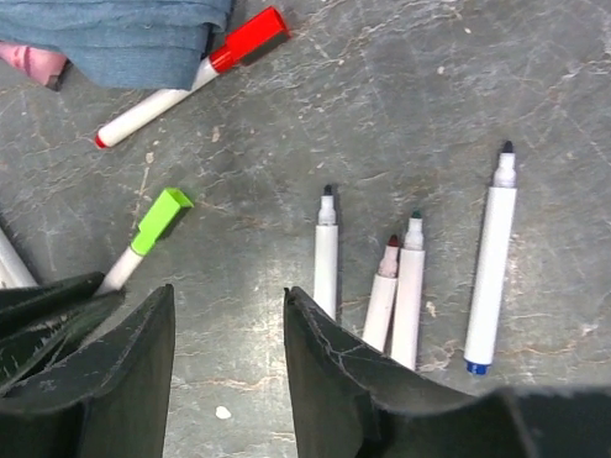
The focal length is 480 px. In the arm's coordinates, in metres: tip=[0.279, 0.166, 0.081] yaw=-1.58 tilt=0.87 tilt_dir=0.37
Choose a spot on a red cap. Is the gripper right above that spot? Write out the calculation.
Red cap: at (266, 31)
Spot straight below the gripper: (292, 272)
Error right in the picture: about -0.007 m
Error up in the picture: about 0.099 m
Picture right, in the arm's axes = (cos(yaw), sin(yaw)) = (cos(-1.58), sin(-1.58)) = (-0.009, -1.000)
Picture up, in the arm's axes = (-sin(yaw), cos(yaw)) = (1.000, -0.009)
Move = error right * picture right + error up * picture up = -0.007 * (-0.009, -1.000) + 0.099 * (1.000, -0.009) = (0.099, 0.006) m
Target = tip + move = (0.279, 0.166) + (0.099, 0.006) = (0.378, 0.172) m
Length of the move = sqrt(0.099^2 + 0.006^2) = 0.099 m
Lined up (within 0.02 m)? 0.099 >= 0.02, so no
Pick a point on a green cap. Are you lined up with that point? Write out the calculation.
Green cap: at (173, 200)
Spot straight below the gripper: (292, 272)
Error right in the picture: about -0.051 m
Error up in the picture: about 0.032 m
Picture right, in the arm's axes = (cos(yaw), sin(yaw)) = (cos(-1.58), sin(-1.58)) = (-0.009, -1.000)
Picture up, in the arm's axes = (-sin(yaw), cos(yaw)) = (1.000, -0.009)
Move = error right * picture right + error up * picture up = -0.051 * (-0.009, -1.000) + 0.032 * (1.000, -0.009) = (0.032, 0.051) m
Target = tip + move = (0.279, 0.166) + (0.032, 0.051) = (0.311, 0.217) m
Length of the move = sqrt(0.032^2 + 0.051^2) = 0.060 m
Lined up (within 0.02 m)? 0.060 >= 0.02, so no
